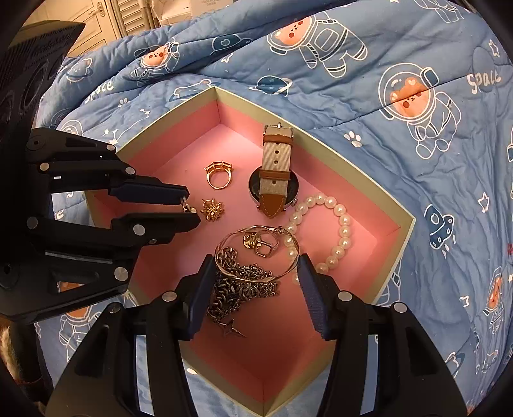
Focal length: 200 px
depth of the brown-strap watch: 11 centimetres
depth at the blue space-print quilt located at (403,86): 13 centimetres
